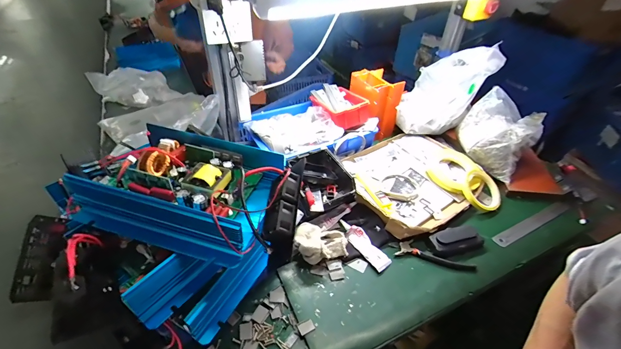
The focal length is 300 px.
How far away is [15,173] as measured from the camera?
72.3cm

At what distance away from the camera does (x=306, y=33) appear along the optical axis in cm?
125.2

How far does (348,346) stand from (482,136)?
55.1 centimetres

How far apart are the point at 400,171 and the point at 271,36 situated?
90.4 centimetres

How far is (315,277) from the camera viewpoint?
52.2 centimetres

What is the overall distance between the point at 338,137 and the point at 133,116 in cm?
58.3

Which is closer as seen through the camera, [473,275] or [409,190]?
[473,275]

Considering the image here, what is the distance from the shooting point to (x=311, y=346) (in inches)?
17.10

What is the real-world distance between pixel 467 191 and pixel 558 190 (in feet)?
0.629

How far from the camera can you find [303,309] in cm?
47.6

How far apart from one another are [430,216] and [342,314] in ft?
0.888

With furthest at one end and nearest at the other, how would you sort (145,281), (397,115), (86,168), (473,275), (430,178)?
(397,115)
(430,178)
(473,275)
(86,168)
(145,281)

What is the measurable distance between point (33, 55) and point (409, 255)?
2724 millimetres

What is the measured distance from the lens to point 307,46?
51.66 inches

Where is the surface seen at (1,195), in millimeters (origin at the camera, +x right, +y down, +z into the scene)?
(-727, 51, 701)

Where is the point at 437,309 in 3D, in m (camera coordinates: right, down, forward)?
(0.202, 0.214, 0.471)

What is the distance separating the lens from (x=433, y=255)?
543 mm

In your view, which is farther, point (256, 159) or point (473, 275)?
point (473, 275)

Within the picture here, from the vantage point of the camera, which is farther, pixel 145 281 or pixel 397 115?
pixel 397 115

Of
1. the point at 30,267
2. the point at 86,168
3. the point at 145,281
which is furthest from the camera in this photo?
the point at 30,267

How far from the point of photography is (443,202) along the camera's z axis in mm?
632

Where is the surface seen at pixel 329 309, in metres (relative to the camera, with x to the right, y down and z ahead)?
(0.031, 0.216, 0.477)

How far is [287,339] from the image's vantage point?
1.457 ft
